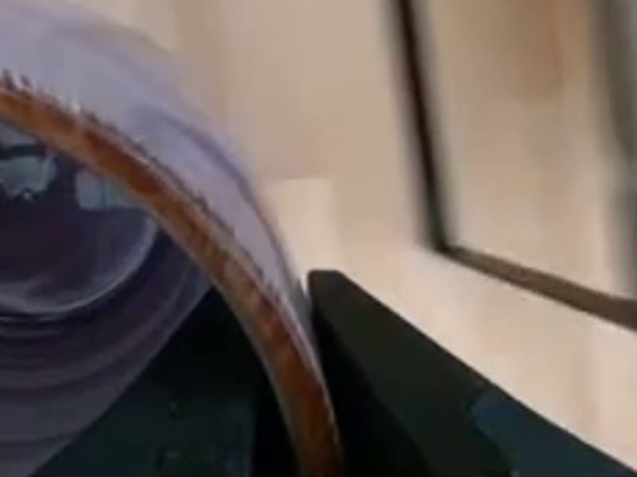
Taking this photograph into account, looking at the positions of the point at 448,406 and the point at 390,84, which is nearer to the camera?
the point at 448,406

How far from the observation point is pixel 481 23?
0.332m

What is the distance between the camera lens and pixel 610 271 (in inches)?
13.92

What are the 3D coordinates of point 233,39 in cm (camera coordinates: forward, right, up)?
(31.4, -3.1, 7.1)

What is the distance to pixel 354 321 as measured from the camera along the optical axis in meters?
0.092

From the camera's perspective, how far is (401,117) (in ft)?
1.082

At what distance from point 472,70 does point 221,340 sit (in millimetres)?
267

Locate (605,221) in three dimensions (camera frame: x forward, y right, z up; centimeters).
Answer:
(35.1, 10.6, 0.7)

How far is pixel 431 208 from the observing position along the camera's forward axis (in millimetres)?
336

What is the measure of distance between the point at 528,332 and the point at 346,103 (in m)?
0.110

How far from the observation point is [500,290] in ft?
1.134

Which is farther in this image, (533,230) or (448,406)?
(533,230)

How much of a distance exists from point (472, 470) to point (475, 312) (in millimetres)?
284

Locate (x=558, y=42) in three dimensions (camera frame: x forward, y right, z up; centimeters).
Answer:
(33.9, 8.8, 7.4)

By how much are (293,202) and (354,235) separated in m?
0.026

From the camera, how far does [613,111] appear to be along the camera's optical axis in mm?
347

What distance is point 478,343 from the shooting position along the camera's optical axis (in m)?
0.347

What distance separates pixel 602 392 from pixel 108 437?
32.1 centimetres

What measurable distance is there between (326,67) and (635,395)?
17.2 centimetres

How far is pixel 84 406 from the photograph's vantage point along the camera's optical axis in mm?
137
